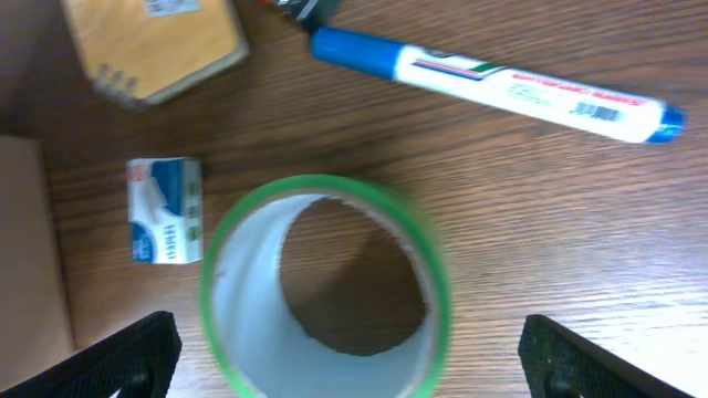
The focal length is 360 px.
### Distance of point column 465, row 166 from the lens? In centimetres, please. Leave out the unit.
15.2

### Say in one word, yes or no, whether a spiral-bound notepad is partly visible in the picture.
Yes

### Between the blue-capped white marker at column 487, row 82 and the green tape roll at column 326, row 289, which is at greater depth?
green tape roll

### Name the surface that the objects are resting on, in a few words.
A brown wooden tabletop

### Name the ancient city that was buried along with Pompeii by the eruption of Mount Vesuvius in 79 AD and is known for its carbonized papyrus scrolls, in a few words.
Herculaneum

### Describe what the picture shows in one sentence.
A roll of green tape, a white marker with a blue cap, a small blue and white eraser-like block and a tan spiral-bound notepad lie on a brown wooden surface, with dark gripper tips at the lower edges.

### what's the real distance the green tape roll at column 326, row 289 to point column 528, row 289
In centimetres, please. Leave out the unit.
8.8

